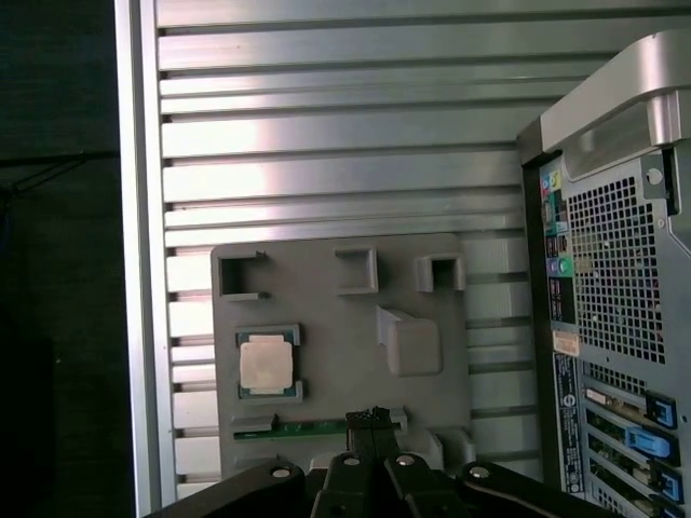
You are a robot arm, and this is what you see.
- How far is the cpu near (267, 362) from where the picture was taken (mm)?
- Somewhere near 354 mm.
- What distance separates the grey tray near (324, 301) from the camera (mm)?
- Around 373 mm.
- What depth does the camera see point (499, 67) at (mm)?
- I'd say 389 mm.
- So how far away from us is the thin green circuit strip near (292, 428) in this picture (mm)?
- Somewhere near 353 mm.
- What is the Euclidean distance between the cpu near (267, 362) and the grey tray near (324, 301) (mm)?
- Close to 70 mm.
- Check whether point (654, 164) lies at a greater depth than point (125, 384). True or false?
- False
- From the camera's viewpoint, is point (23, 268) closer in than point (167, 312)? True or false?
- False
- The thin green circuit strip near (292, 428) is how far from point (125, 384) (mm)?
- Roughly 1031 mm.
